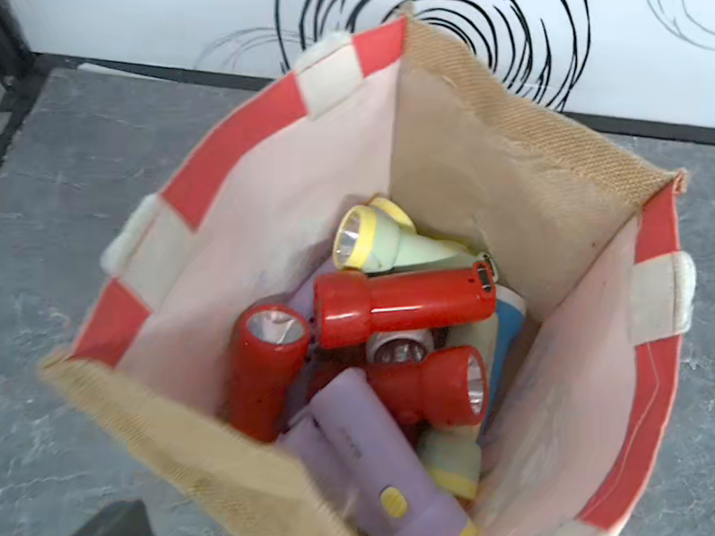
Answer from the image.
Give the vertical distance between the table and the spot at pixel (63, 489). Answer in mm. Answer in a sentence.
The spot at pixel (63, 489) is 0 millimetres above the table.

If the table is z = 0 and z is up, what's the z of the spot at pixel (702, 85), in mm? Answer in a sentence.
The spot at pixel (702, 85) is 33 millimetres above the table.

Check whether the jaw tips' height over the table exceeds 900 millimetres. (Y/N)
N.

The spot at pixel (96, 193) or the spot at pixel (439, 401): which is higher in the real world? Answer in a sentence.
Of the spot at pixel (96, 193) and the spot at pixel (439, 401), the spot at pixel (439, 401) is higher.

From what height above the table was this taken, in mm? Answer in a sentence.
The lens's height over the table is 480 millimetres.

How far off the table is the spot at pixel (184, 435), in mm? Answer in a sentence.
The spot at pixel (184, 435) is 236 millimetres above the table.

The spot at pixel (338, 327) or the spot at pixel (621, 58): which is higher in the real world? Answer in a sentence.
The one that's higher is the spot at pixel (338, 327).

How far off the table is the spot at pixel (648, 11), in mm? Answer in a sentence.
Relative to the table, the height of the spot at pixel (648, 11) is 108 millimetres.

